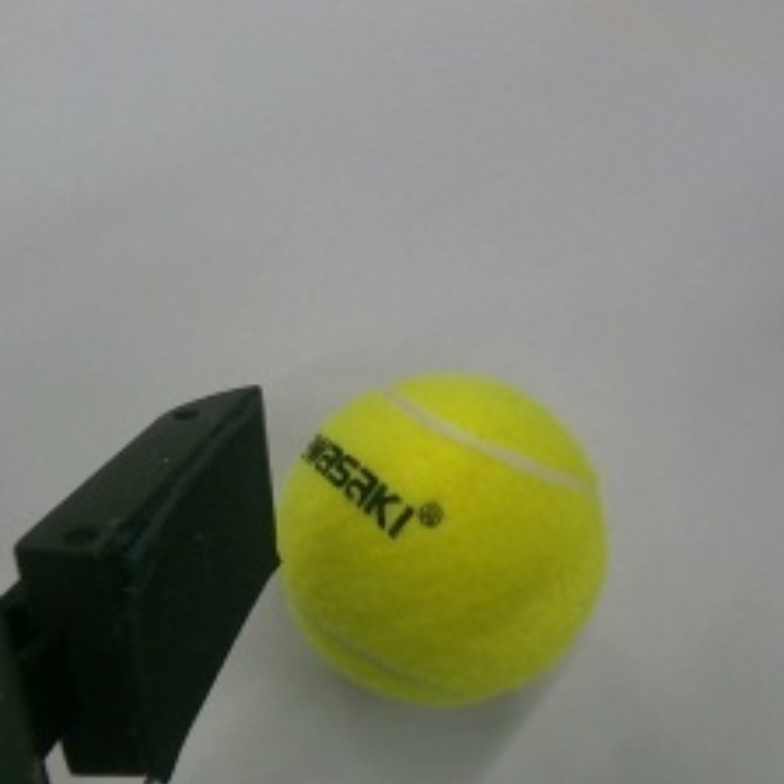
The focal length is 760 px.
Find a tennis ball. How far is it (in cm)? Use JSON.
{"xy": [439, 505], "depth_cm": 12.6}
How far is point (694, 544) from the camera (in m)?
0.215
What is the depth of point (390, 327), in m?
0.219
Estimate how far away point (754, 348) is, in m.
0.260
